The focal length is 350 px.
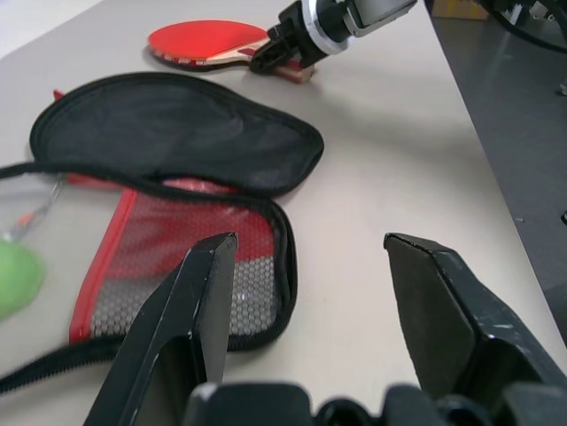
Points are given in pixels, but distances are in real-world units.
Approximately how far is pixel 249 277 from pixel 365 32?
0.25 metres

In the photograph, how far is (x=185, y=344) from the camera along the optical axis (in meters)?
0.06

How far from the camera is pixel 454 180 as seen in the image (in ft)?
0.90

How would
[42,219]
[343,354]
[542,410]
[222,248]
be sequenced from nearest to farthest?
[542,410], [222,248], [343,354], [42,219]

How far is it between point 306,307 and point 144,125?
9.16 inches

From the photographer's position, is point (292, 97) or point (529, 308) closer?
point (529, 308)

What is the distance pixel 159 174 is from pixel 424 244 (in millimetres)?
223

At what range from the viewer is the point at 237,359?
18.2 centimetres

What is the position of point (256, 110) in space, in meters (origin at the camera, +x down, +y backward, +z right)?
(-0.100, -0.338, -0.026)

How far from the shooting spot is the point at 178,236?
0.765ft

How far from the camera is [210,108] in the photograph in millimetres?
345

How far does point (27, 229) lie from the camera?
25.2 centimetres

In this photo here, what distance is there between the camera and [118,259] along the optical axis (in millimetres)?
221

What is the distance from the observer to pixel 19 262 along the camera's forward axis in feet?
0.71

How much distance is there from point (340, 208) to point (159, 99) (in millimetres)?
229

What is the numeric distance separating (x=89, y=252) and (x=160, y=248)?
0.175ft

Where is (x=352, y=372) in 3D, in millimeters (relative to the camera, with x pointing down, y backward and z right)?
(80, -177, 35)

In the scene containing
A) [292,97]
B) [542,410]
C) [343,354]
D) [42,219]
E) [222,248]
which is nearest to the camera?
[542,410]

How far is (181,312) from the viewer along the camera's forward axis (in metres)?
0.06

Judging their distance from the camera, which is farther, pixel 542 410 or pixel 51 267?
pixel 51 267

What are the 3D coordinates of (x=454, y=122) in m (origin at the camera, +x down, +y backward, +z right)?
(-0.088, -0.331, 0.163)

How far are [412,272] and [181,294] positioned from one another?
5.5 centimetres
